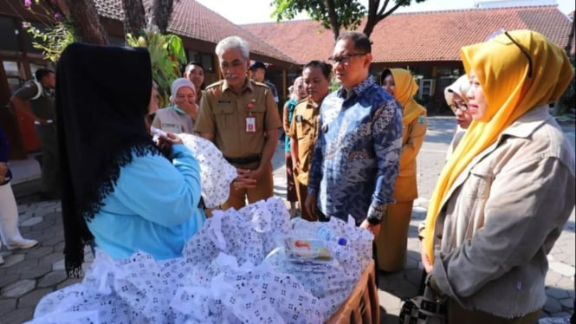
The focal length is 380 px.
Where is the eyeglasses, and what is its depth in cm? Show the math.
Position in the image: (517, 45)
Edges: (496, 30), (531, 63)
Size in the image = √((531 − 496)² + (63 − 30)²) = 48 px
True size ≈ 15.9 cm
Distance from the camera = focal length × true size / size in the image = 380 × 15.9 / 48 = 125.9 cm
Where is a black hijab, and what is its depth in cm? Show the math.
Position in the image: (98, 132)
Edges: (72, 275), (112, 47)
Size in the image = √((112 − 72)² + (275 − 47)²) = 231 px
True size ≈ 77.3 cm
Distance from the camera = focal length × true size / size in the image = 380 × 77.3 / 231 = 127.2 cm
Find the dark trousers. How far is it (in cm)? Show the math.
Position in the image: (49, 158)
Edges: (46, 125), (52, 194)
Size in the image = √((52 − 46)² + (194 − 125)²) = 69 px
True size ≈ 77.0 cm
Distance from the camera = focal length × true size / size in the image = 380 × 77.0 / 69 = 424.1 cm
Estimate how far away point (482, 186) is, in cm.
130.4
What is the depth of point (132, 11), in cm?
393.0
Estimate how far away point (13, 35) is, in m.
5.88
